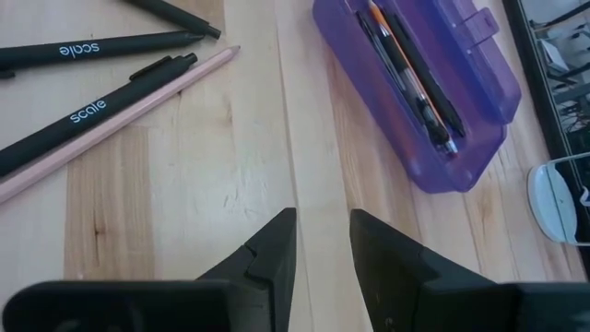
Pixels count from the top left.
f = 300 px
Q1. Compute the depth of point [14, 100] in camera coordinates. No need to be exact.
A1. 0.15 m

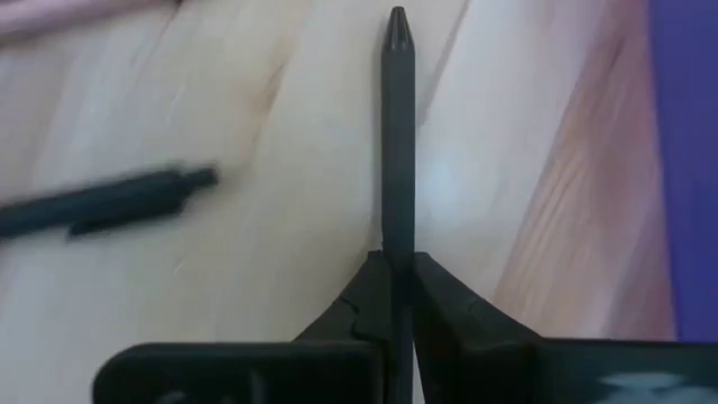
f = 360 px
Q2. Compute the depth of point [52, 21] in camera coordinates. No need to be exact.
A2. 0.10 m

